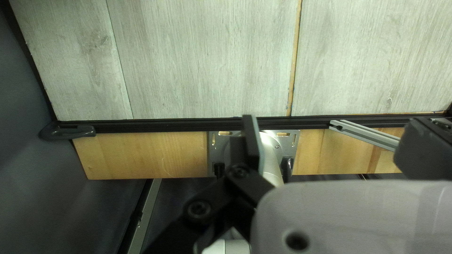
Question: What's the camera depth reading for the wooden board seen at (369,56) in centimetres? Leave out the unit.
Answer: 44.3

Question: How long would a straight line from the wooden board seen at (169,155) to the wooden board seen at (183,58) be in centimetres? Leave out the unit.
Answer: 21.6

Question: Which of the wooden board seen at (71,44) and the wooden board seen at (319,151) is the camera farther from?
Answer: wooden board seen at (319,151)

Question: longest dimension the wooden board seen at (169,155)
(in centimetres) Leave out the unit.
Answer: 28.4

